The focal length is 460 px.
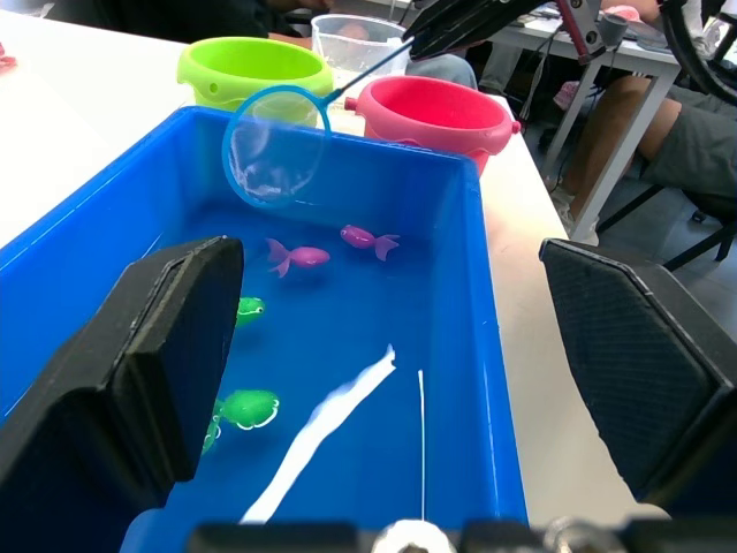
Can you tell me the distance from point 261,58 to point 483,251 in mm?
298

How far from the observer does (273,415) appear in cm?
19.4

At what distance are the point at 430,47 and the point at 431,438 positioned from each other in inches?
11.04

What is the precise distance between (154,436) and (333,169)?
24.5cm

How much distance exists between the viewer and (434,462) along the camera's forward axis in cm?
18.8

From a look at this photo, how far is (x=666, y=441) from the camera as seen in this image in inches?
2.44

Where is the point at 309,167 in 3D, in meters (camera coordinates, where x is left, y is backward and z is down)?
(0.037, -0.290, -0.068)

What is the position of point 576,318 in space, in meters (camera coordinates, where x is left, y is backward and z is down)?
(-0.040, -0.085, 0.008)

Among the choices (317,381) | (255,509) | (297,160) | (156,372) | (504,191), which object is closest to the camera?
(156,372)

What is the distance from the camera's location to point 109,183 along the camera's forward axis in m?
0.218

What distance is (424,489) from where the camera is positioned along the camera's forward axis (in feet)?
0.604

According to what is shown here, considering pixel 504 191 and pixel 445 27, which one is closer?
pixel 445 27

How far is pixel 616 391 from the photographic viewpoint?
7.2cm

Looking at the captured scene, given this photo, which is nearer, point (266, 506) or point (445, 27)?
point (266, 506)

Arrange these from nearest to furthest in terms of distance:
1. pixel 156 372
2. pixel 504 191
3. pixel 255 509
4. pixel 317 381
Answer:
pixel 156 372 < pixel 255 509 < pixel 317 381 < pixel 504 191

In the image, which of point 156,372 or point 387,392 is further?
point 387,392

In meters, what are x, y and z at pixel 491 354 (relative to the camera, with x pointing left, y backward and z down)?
(-0.045, -0.164, 0.029)

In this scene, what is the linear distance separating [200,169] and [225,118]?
0.039 m

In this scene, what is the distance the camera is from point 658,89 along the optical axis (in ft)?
3.429

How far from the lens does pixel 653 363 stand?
0.064 m

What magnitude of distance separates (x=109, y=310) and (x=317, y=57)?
354mm

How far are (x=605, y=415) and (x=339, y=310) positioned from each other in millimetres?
192

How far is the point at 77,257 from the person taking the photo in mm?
206
